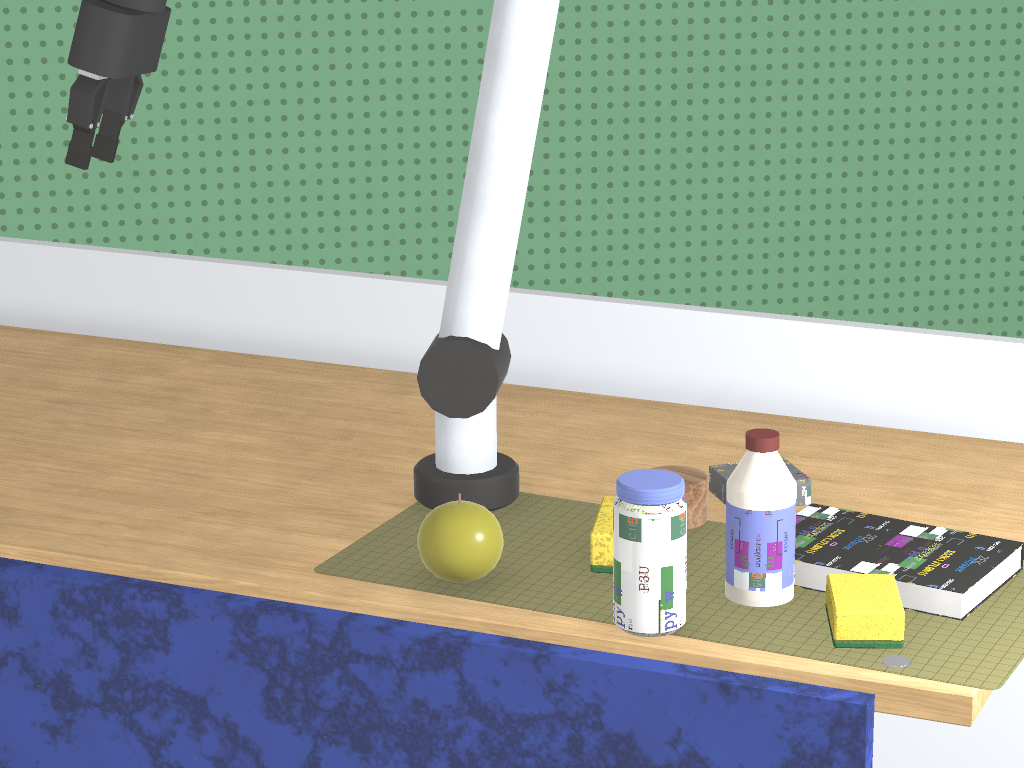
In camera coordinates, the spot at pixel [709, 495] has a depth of 2.6 m.
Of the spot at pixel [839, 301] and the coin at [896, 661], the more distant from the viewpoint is the spot at pixel [839, 301].
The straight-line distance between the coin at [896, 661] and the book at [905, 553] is 0.2 m.
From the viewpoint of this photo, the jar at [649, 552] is 2.2 m away.
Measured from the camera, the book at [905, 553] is 2.3 m away.
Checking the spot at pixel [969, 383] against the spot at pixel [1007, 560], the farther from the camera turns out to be the spot at pixel [969, 383].
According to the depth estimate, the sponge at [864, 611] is 2.2 m from the camera.
